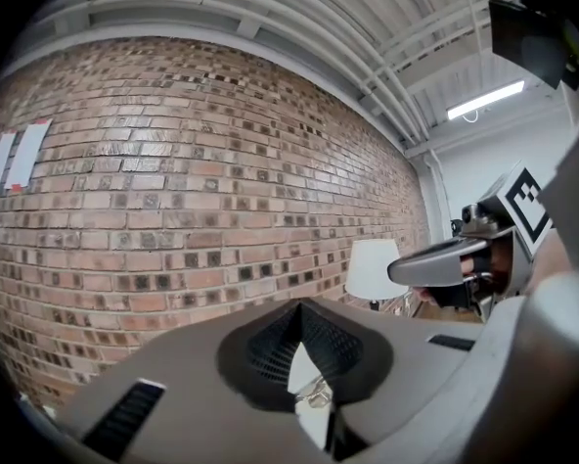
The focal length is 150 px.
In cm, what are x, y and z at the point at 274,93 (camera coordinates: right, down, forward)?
(-8.4, -74.3, 60.7)

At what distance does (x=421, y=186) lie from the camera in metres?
2.274

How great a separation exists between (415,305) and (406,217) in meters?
1.128

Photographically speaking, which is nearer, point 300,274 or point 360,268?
point 360,268

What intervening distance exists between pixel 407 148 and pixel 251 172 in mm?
2834

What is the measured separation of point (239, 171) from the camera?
49.0 centimetres

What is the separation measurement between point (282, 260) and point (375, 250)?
322 millimetres

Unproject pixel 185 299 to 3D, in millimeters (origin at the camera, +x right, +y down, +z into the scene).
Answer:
(-307, 201, 366)

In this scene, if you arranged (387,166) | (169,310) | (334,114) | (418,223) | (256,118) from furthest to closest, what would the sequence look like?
1. (418,223)
2. (387,166)
3. (334,114)
4. (256,118)
5. (169,310)

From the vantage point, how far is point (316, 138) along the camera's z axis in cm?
72.6

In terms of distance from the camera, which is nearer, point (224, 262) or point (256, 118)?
point (224, 262)

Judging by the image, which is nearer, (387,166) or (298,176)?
(298,176)

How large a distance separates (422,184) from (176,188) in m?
3.607

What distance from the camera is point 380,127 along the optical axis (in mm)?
1398

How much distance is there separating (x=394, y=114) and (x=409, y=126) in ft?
1.092

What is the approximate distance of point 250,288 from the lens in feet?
1.563

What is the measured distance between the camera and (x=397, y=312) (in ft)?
3.472

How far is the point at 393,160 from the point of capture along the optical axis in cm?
144.5

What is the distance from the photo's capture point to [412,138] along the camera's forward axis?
5.238ft

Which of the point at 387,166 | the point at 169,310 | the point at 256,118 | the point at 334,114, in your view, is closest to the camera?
the point at 169,310

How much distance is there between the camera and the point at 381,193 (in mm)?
1085

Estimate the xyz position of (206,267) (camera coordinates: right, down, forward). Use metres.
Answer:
(-0.250, 0.110, 0.411)

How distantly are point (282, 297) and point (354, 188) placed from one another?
0.750m
